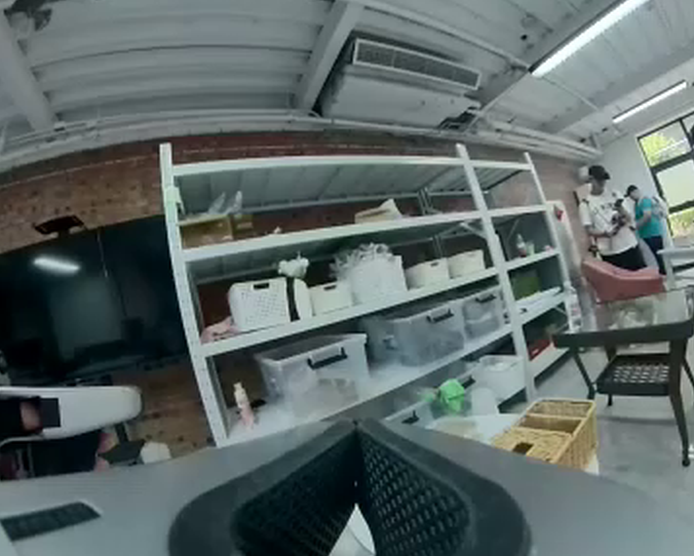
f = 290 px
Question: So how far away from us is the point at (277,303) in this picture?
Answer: 136.6cm.

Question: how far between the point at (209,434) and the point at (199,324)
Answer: 69.8cm.

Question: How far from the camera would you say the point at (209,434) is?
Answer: 165.0cm.

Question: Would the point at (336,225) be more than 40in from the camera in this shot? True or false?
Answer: True.

